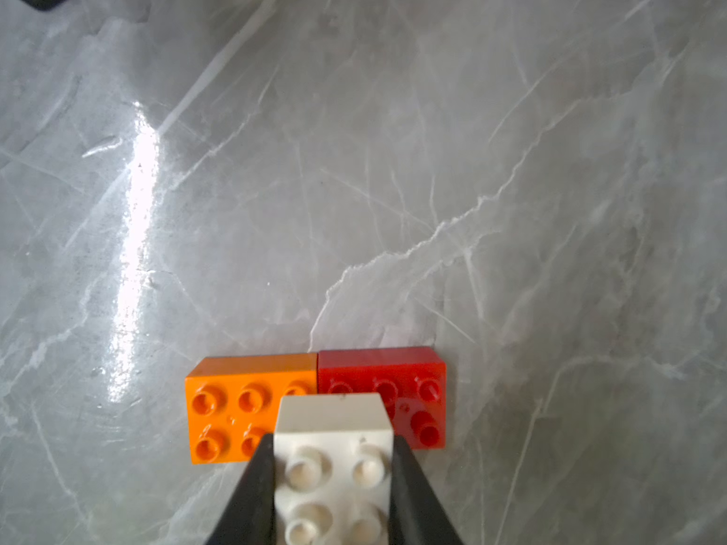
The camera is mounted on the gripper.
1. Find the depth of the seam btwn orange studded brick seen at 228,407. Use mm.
112 mm
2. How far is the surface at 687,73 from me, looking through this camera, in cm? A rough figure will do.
14 cm
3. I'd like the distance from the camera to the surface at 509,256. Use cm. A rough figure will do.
14 cm
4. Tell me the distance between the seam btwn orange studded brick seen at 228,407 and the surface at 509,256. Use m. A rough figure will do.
0.13 m
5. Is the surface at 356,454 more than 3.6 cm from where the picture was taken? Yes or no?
yes
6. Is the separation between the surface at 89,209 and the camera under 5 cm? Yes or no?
no
